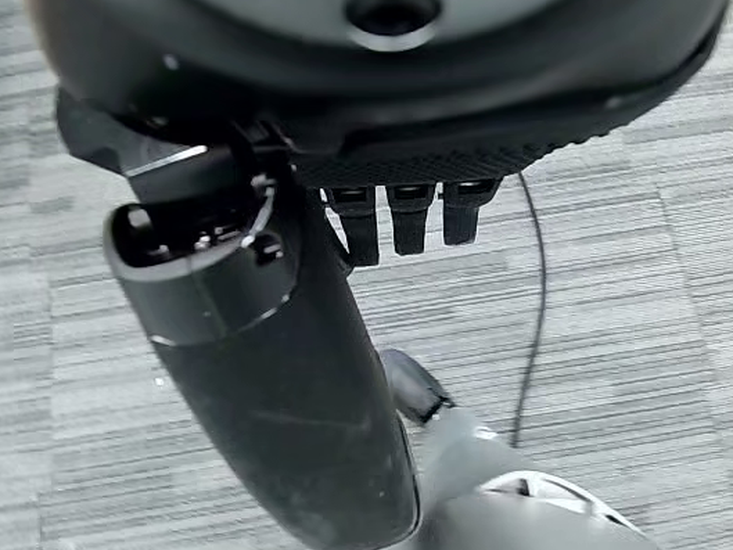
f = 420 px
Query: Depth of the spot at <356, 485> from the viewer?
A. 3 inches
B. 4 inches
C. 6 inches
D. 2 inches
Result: B.
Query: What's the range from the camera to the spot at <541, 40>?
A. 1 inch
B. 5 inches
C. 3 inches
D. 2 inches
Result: D.
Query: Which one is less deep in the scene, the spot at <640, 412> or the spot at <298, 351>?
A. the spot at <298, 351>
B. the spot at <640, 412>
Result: A.
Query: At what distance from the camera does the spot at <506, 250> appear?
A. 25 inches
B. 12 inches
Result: A.
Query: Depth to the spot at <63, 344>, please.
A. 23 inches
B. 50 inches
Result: A.
